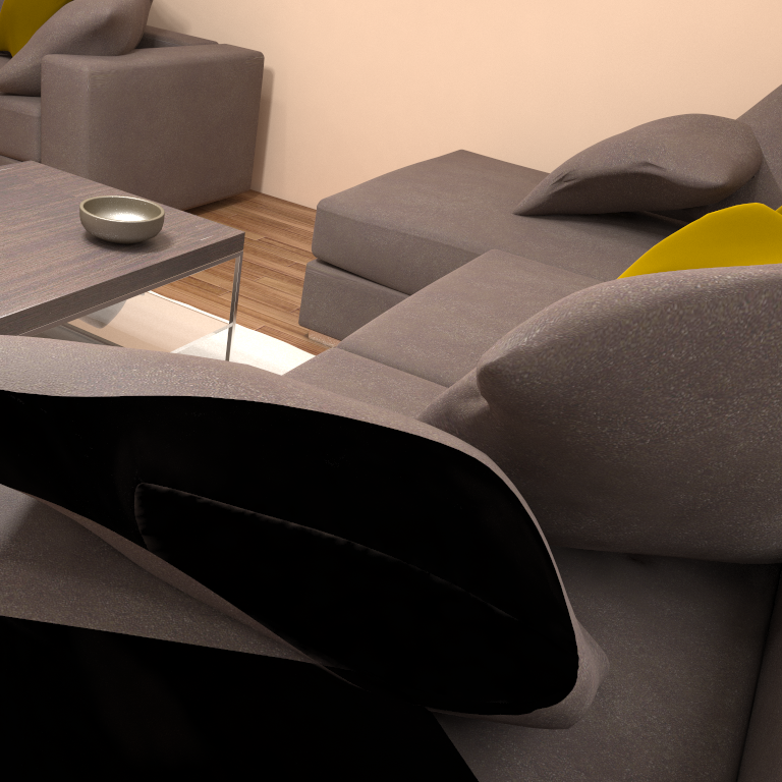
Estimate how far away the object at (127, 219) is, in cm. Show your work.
Edge pixels: (79, 214), (164, 219)
Actual size ≈ 22.6 cm
Size in the image = √((164 - 79)² + (219 - 214)²) = 85 px
Focal length ≈ 900 px
Depth = focal length · actual size / size in the image = 900 · 22.6 / 85 = 239.3 cm
